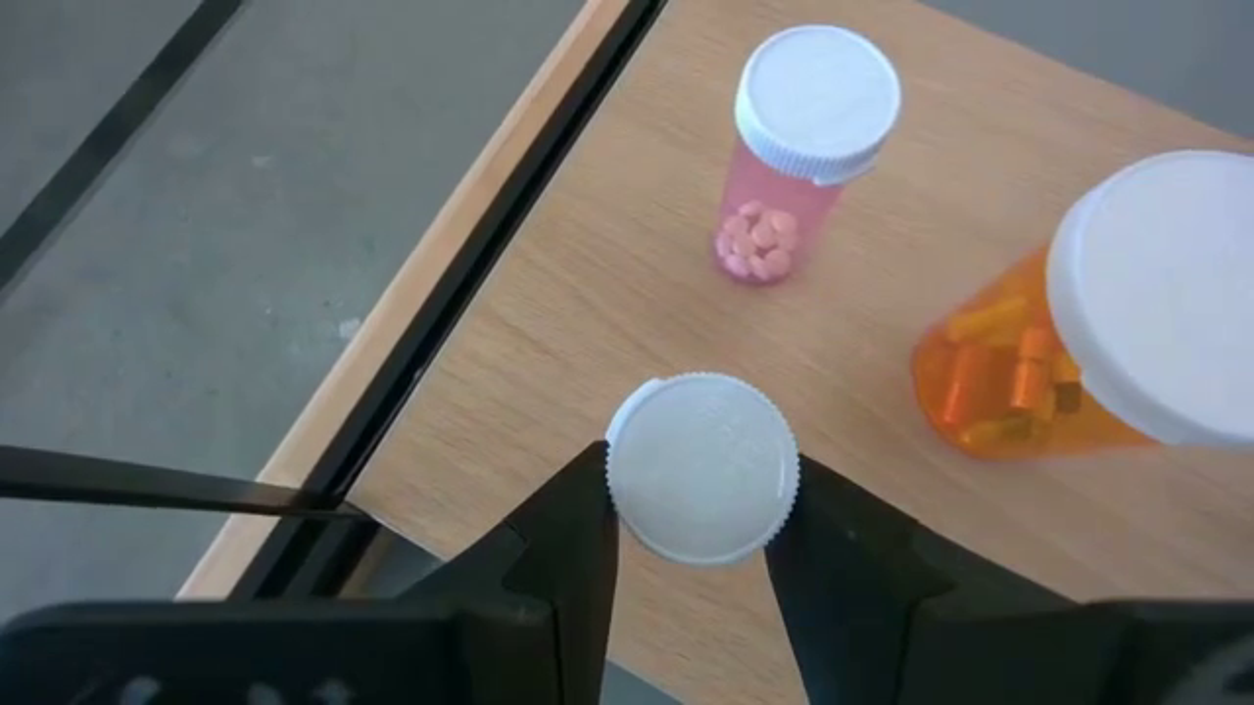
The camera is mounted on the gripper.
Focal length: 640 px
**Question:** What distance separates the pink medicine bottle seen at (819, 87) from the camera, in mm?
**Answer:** 103 mm.

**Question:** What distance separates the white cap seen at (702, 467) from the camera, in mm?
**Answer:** 86 mm.

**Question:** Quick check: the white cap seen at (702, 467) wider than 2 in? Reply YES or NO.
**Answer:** NO.

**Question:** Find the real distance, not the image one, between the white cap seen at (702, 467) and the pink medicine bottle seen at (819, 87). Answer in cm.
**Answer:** 6.5 cm.

